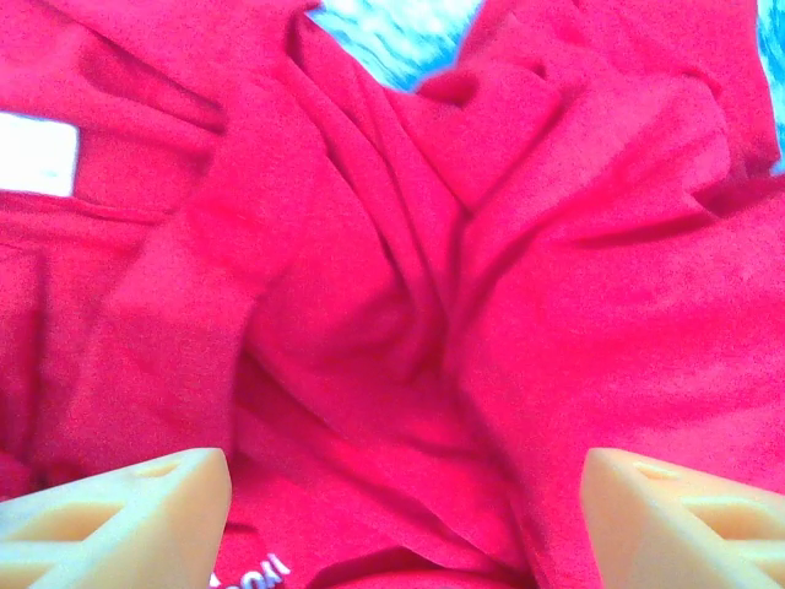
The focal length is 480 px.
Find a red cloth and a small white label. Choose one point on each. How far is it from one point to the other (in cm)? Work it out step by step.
Red cloth: pixel (401, 300), depth ≈ 19.2 cm
Small white label: pixel (39, 147), depth ≈ 19.1 cm
Difference across the image ≈ 15.7 cm
Depth difference = 19.2 − 19.1 = 0.1 cm
Distance = √(difference across the image² + depth difference²) = √(15.7² + 0.1²) = 15.7 cm
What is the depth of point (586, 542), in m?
0.133
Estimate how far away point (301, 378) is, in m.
0.180
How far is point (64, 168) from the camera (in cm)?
19.4
